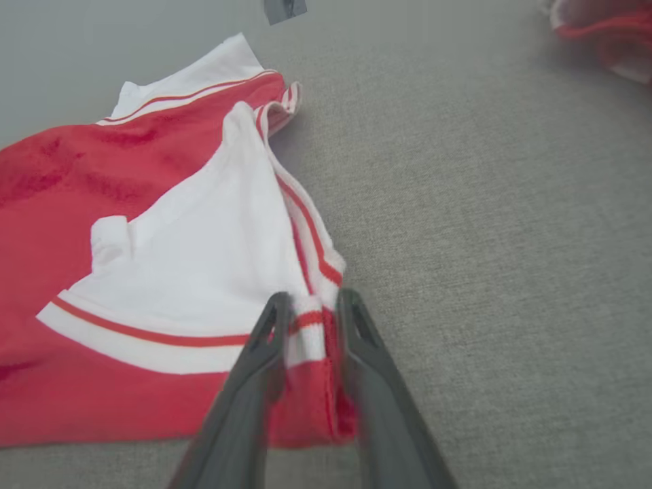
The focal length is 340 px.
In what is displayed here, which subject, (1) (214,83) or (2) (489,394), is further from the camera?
(1) (214,83)

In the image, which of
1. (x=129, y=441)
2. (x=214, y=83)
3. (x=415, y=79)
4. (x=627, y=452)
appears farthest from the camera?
(x=214, y=83)

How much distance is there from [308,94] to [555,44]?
0.143 meters

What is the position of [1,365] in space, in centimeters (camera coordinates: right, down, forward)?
(-15.4, 5.7, 14.3)

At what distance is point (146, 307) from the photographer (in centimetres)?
14.2

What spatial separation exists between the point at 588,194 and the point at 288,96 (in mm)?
165

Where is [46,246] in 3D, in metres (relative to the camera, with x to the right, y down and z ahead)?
(-0.169, 0.001, 0.192)

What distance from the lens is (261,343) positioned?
8.1 cm

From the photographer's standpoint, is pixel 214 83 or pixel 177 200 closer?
pixel 177 200

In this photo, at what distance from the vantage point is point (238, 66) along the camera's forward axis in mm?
248

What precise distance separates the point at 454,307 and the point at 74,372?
0.162 metres

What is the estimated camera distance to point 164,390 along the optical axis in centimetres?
12.2

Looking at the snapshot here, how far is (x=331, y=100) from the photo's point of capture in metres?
0.214

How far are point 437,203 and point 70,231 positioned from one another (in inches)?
8.16

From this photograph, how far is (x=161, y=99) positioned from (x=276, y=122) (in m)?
0.104

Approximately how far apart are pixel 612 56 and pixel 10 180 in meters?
0.378

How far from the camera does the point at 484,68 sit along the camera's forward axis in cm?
19.7

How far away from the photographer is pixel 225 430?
5.8cm

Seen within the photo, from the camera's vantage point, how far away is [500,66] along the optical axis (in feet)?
0.638

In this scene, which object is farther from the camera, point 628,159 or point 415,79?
point 415,79

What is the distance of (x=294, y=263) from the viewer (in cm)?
11.8

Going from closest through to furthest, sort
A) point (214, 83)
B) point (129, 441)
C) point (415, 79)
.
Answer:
point (129, 441) < point (415, 79) < point (214, 83)

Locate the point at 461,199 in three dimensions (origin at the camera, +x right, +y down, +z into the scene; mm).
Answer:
(58, -19, 149)
